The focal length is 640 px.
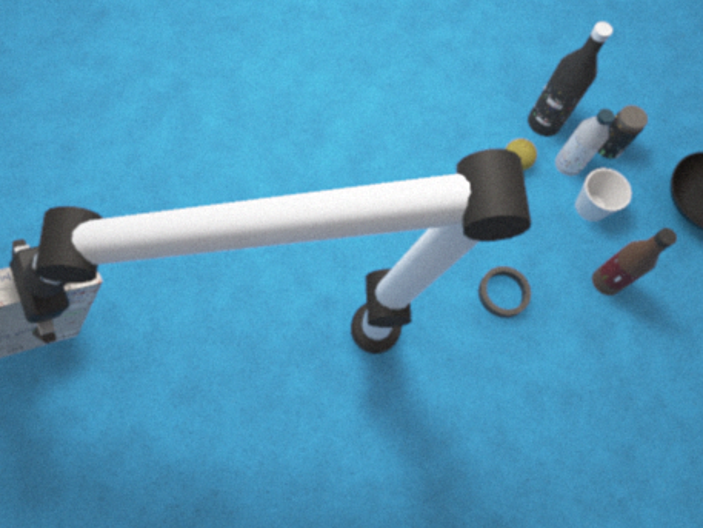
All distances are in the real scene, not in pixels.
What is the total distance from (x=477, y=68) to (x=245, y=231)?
3.019 ft

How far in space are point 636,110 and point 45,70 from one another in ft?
4.067

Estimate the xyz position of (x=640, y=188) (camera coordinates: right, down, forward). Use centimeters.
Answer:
(61.4, -16.1, 135.2)

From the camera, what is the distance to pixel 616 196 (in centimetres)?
129.1

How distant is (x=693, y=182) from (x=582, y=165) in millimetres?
260

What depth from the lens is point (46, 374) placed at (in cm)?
113.1

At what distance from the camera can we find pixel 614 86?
144.1 cm

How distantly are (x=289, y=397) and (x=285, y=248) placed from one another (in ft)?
0.935

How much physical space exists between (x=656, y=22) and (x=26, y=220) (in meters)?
1.485

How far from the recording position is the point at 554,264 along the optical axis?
50.26 inches

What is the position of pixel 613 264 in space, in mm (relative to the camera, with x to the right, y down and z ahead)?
(483, -1, 1183)

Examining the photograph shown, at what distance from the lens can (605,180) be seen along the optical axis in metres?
1.291

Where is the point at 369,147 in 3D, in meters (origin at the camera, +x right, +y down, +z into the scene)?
(0.039, -0.248, 1.339)

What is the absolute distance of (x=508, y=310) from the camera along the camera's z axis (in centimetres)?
121.0

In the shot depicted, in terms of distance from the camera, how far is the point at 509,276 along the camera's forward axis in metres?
1.254

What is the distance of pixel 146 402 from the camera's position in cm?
112.8

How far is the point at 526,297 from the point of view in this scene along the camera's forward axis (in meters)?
1.222
